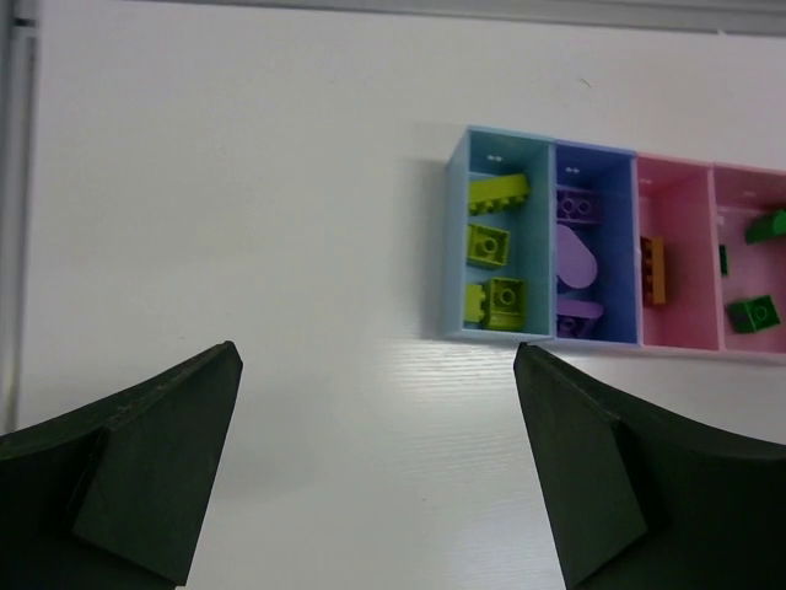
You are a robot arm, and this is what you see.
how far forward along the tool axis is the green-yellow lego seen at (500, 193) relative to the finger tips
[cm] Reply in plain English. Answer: Estimated 25.7 cm.
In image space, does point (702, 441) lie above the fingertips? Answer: No.
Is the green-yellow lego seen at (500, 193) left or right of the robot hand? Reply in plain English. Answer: I'm going with right.
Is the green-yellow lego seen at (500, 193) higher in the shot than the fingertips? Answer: Yes.
